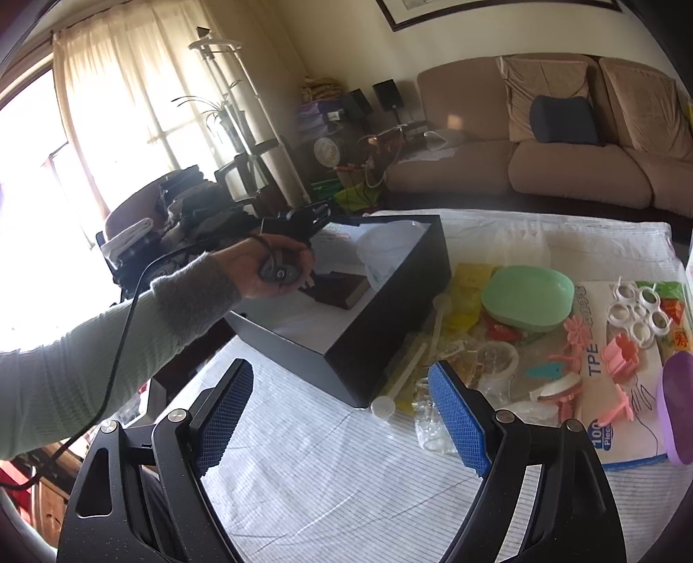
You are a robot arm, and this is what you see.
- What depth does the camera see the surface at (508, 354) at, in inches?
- About 10 in.
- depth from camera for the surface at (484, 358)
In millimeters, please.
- About 256 mm.
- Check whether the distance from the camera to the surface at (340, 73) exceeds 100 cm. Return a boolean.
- true
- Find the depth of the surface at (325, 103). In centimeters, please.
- Around 160 cm.
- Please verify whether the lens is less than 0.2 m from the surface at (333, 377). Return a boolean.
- false
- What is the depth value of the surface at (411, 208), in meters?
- About 1.22 m from the camera.
